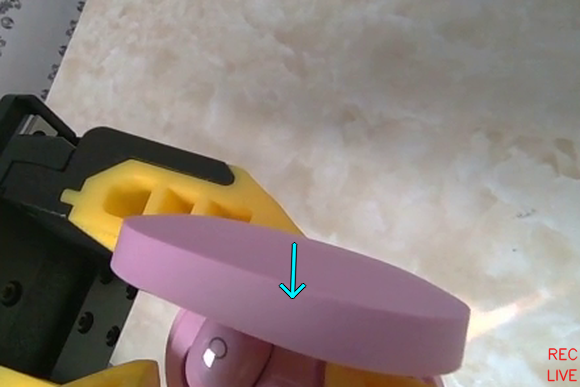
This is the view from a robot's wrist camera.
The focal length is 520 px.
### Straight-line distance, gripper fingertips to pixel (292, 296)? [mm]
36 mm.

